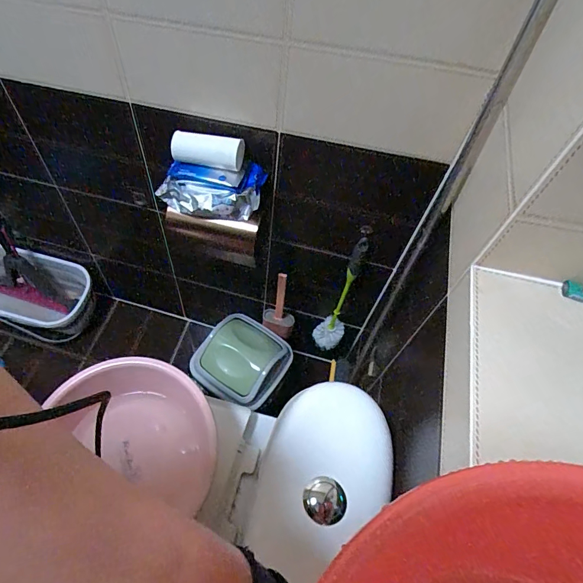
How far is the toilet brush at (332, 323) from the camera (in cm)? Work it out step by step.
Edges: (371, 231), (316, 346)
Physical span parallel to the image plane ≈ 32.7 cm
Apparent span = √((371 − 316)² + (346 − 231)²) = 127 px
Focal length ≈ 400 px
Distance = focal length × physical span ÷ apparent span = 400 × 32.7 ÷ 127 = 103.0 cm
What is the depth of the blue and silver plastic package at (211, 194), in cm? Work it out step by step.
Edges: (155, 191), (260, 190)
Physical span parallel to the image plane ≈ 20.7 cm
Apparent span = √((260 − 155)² + (191 − 190)²) = 105 px
Distance = focal length × physical span ÷ apparent span = 400 × 20.7 ÷ 105 = 78.9 cm
